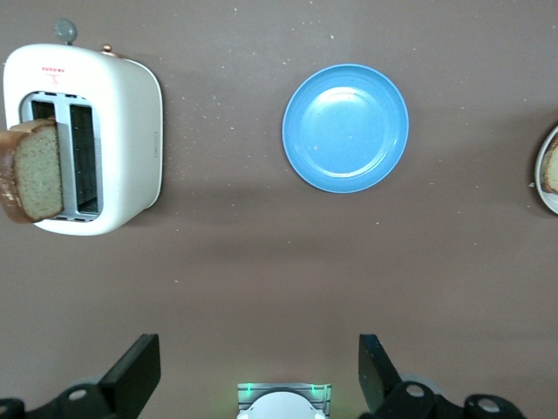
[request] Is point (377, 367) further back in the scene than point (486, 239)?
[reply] No.
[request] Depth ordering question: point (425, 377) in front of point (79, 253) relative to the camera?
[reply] No.
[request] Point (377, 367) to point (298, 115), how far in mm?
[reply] 460
